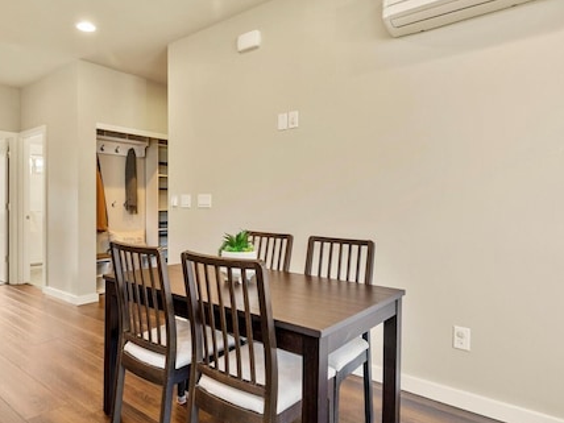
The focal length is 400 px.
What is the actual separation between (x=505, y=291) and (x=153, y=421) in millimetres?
1946

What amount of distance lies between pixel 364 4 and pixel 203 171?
5.82 feet

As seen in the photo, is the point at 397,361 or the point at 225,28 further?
the point at 225,28

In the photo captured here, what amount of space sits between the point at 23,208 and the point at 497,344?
5.27 meters

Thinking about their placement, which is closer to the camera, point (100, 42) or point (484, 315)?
point (484, 315)

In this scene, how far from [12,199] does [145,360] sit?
174 inches

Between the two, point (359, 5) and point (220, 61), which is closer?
point (359, 5)

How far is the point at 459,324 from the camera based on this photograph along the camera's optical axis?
2395mm

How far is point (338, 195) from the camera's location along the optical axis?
9.04ft

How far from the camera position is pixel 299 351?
4.55ft

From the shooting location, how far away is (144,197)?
16.7ft

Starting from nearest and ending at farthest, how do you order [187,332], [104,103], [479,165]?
[187,332] → [479,165] → [104,103]

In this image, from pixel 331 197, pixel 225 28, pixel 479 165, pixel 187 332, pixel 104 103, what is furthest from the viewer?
pixel 104 103

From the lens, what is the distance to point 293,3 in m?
2.96

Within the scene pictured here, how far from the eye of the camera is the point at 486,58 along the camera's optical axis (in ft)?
7.48

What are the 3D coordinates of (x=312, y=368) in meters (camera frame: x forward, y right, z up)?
(1.34, 0.09, -0.51)

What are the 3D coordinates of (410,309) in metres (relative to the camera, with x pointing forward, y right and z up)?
(2.53, 0.75, -0.58)

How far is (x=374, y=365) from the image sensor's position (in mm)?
2670

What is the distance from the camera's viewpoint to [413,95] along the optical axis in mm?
2489

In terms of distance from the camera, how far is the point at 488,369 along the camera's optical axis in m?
2.32

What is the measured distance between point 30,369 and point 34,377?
0.14 metres

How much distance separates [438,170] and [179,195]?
2234 millimetres

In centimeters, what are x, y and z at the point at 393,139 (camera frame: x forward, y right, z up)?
(255, 66, 44)
